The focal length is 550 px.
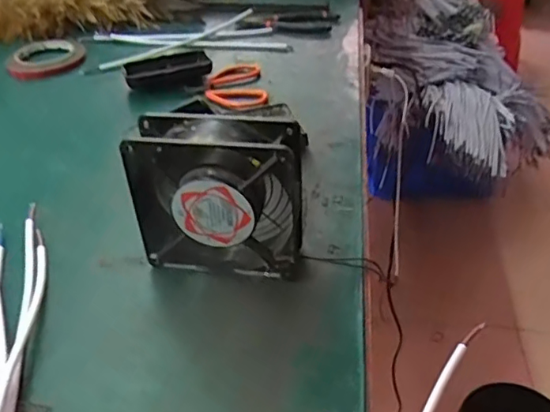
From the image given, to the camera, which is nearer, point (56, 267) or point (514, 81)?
point (56, 267)

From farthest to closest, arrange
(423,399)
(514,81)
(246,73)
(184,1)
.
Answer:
(514,81)
(423,399)
(184,1)
(246,73)

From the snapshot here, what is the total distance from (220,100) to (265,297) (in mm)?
322

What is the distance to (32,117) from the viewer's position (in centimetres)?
66.9

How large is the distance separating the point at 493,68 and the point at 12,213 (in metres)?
1.336

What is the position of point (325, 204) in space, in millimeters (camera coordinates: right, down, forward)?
(46, -2, 500)

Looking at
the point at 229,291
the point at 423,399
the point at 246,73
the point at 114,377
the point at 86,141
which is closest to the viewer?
the point at 114,377

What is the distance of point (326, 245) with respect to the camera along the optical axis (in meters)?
0.453

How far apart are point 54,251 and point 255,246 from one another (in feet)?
0.592

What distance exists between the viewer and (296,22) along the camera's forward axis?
84.9cm

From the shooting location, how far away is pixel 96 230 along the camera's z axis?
479mm

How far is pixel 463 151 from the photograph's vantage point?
1.280 m

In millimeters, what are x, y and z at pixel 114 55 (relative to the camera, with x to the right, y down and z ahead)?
(-236, -220, 800)

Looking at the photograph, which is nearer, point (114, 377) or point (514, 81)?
point (114, 377)

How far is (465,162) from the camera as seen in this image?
128.2cm

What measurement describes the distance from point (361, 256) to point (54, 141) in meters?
0.379

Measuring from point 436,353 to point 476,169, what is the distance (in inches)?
17.56

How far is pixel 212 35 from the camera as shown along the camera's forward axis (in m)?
0.878

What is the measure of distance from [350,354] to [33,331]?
225mm

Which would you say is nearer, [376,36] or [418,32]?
[418,32]

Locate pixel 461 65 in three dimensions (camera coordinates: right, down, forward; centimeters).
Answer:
(47.3, -35.6, 138.7)

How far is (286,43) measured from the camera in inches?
31.54

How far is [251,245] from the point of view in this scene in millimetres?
411
